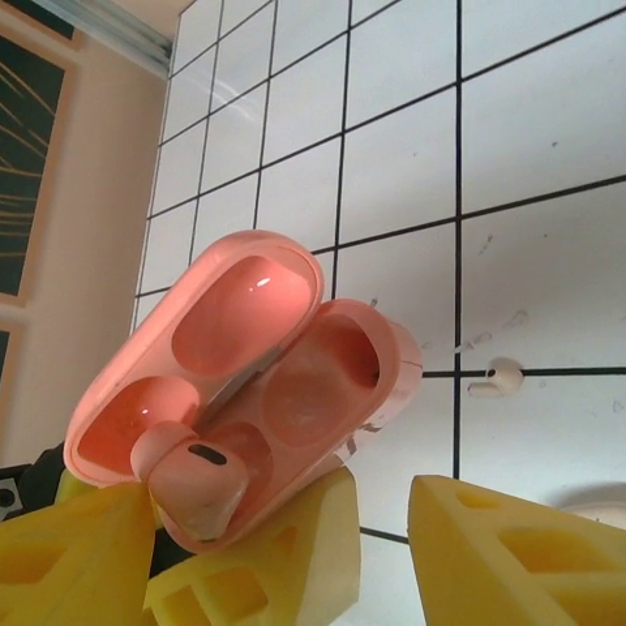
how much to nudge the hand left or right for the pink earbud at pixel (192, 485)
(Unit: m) left 0.015
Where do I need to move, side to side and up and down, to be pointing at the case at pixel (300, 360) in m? right 0.005, then up 0.018
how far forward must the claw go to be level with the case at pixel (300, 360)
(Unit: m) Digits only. 0.022
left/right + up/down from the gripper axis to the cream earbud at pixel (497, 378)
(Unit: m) right 0.124, then down 0.083
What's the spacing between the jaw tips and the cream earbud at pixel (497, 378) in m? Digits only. 0.226
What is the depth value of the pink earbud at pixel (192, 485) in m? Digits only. 0.086
